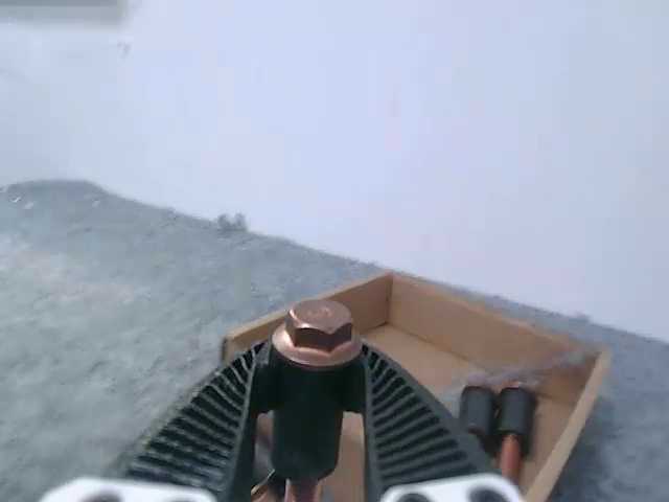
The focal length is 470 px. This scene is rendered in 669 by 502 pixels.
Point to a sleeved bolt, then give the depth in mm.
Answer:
[316, 346], 112 mm

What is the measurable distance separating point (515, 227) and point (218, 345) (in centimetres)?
25.9

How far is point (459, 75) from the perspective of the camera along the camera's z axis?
39.2cm

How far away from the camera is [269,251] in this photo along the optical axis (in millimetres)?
479

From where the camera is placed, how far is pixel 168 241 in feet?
1.576

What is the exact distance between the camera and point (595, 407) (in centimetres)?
28.9

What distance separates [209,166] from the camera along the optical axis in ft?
1.765

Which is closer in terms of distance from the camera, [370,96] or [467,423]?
[467,423]

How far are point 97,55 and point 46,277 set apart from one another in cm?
33.2

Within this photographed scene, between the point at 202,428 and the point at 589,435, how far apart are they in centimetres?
25.1

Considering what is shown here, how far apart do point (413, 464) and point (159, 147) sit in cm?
56.4

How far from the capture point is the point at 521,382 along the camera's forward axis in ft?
0.948

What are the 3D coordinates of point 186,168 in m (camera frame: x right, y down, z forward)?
(-0.186, -0.097, 0.555)

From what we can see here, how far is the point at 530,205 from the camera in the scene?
391 mm

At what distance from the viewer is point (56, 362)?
279 millimetres

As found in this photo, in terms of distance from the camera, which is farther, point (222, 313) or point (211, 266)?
point (211, 266)

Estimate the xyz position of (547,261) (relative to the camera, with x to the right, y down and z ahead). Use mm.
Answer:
(170, 9, 397)

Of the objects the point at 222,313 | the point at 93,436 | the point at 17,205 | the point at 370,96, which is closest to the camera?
the point at 93,436
